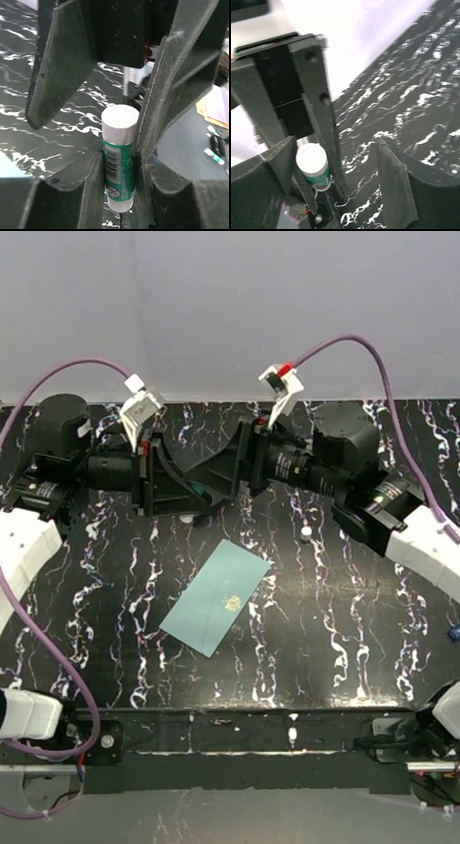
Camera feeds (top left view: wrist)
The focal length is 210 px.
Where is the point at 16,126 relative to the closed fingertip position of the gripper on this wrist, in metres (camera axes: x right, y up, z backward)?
(-0.214, -0.007, -0.301)

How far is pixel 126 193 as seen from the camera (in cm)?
12.1

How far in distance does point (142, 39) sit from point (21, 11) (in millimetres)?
640

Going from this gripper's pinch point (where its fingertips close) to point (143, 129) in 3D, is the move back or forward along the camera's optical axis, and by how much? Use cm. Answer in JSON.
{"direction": "back", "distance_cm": 5.6}

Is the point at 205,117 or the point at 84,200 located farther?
the point at 205,117

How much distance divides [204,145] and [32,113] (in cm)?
76.5

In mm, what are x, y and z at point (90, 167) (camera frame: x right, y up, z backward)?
(-11, -23, -91)

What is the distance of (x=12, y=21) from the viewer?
23.65 inches

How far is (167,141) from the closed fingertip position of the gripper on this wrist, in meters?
0.552

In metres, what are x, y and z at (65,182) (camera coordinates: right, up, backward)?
(-0.017, -0.024, -0.073)

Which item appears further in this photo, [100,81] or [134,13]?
[100,81]

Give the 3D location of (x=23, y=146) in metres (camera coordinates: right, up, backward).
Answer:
(-0.190, -0.067, -0.435)

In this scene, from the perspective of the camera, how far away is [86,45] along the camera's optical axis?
0.483 ft

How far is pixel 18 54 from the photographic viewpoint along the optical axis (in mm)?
552

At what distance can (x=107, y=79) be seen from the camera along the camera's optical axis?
0.680 meters

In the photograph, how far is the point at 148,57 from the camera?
0.516 ft

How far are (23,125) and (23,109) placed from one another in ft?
0.133

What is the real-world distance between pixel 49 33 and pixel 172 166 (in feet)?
1.939

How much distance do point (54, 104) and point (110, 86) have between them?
54.8 centimetres

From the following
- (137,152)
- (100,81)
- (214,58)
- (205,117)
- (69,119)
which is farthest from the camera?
(205,117)

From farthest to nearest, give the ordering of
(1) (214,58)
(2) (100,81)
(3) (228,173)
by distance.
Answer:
(3) (228,173), (2) (100,81), (1) (214,58)

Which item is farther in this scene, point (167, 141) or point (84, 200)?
point (167, 141)

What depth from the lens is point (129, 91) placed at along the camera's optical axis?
69.6 centimetres

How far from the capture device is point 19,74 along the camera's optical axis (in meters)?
0.520

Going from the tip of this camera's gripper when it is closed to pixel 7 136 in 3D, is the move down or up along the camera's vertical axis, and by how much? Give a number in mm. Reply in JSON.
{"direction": "down", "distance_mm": 26}

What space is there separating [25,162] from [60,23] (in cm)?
37.0

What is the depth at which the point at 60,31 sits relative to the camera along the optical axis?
0.116 metres
